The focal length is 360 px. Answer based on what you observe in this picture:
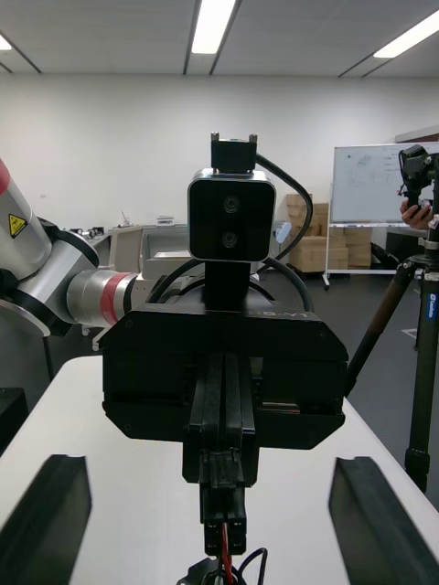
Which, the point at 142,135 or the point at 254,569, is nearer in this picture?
the point at 254,569

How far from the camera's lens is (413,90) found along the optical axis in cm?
492.4

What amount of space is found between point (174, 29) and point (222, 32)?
1.540ft

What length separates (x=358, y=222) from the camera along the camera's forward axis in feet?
14.80

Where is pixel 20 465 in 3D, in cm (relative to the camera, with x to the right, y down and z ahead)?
(-35.8, 31.9, 65.8)

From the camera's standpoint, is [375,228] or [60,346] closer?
[60,346]

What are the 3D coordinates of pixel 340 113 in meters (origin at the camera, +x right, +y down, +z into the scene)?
(1.727, -2.463, 4.877)

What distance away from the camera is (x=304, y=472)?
2.041 ft

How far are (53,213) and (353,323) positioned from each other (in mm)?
3900

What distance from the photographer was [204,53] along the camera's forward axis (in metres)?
4.00

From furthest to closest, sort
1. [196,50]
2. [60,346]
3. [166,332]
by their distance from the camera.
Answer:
[196,50] > [60,346] > [166,332]

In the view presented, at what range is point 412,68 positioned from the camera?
4598 mm

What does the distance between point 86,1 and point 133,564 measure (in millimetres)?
3851

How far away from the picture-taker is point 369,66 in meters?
4.49

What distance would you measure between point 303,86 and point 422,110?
1.78 metres

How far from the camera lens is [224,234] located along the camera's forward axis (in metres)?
0.17

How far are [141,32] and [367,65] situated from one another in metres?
2.85

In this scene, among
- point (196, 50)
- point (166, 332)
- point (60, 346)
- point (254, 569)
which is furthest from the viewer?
point (196, 50)

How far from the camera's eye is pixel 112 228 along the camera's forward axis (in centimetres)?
480.8

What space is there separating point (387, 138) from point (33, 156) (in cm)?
478.4

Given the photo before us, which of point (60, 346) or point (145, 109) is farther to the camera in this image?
point (145, 109)

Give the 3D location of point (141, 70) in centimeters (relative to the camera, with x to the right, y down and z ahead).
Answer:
(-89.9, -274.5, 438.3)

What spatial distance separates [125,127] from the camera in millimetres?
4596
